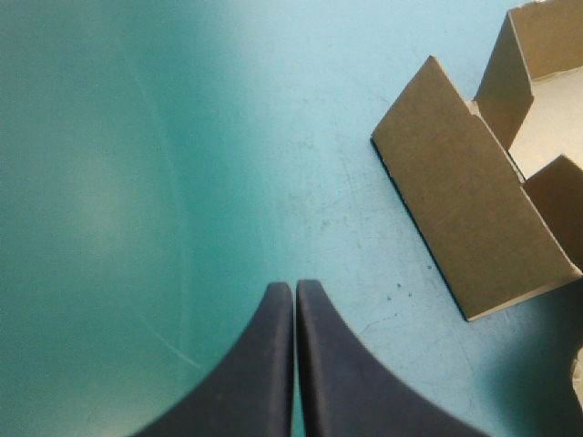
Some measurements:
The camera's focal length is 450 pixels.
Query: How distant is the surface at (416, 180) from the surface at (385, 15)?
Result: 22.7 cm
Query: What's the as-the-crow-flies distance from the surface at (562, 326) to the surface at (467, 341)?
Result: 7.4 cm
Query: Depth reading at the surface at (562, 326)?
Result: 34.9 cm
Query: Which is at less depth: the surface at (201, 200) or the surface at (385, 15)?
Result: The surface at (201, 200)
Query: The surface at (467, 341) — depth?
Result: 34.7 cm
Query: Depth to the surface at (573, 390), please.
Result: 32.9 cm
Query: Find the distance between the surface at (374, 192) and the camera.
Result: 40.7 cm
